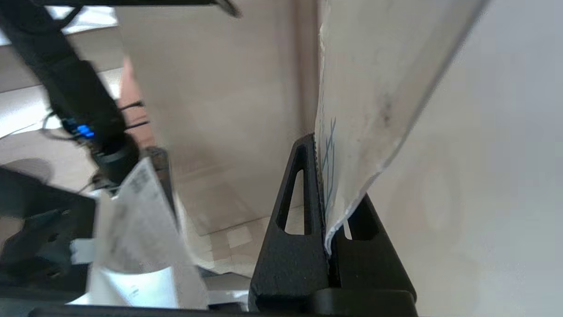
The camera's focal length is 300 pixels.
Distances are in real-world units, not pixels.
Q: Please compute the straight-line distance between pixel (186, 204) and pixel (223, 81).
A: The real-world distance between pixel (186, 204) and pixel (223, 81) is approximately 0.450 m.
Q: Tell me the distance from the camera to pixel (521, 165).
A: Pixel (521, 165) has a depth from the camera of 0.217 m.
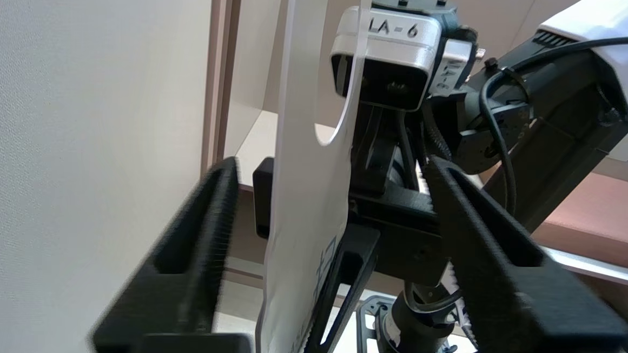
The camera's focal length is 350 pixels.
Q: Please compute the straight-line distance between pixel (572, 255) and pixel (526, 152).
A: The real-world distance between pixel (572, 255) and pixel (526, 152) is approximately 0.809 m.
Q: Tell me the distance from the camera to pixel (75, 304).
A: Pixel (75, 304) has a depth from the camera of 0.376 m.
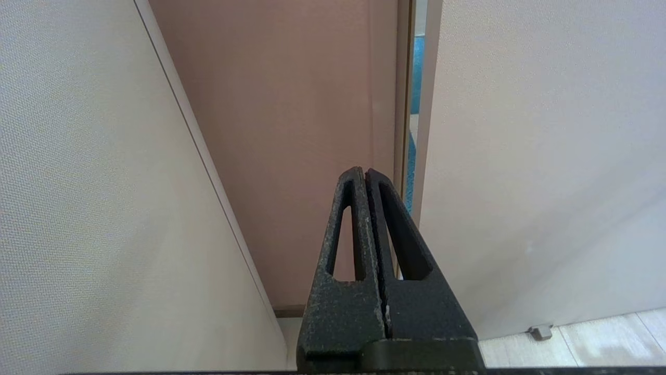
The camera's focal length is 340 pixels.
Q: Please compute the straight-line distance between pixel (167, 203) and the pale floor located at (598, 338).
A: The real-world distance between pixel (167, 203) and the pale floor located at (598, 338) is approximately 0.946 m.
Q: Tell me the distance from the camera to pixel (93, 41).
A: Pixel (93, 41) has a depth from the camera of 0.298 m.
